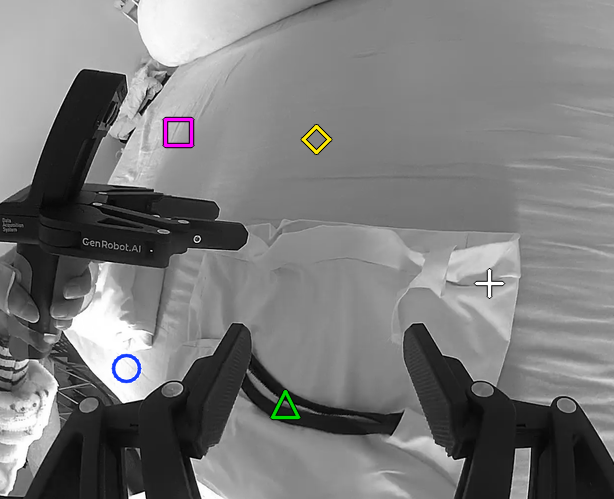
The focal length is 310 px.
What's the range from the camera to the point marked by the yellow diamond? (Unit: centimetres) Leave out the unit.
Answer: 38.3
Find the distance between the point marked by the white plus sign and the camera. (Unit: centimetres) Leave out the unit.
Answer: 20.2
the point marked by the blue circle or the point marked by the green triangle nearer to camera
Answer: point marked by the green triangle
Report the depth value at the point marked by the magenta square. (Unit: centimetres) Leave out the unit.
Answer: 68.8
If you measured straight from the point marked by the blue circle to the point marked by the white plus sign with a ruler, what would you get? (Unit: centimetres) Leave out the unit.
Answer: 52.2
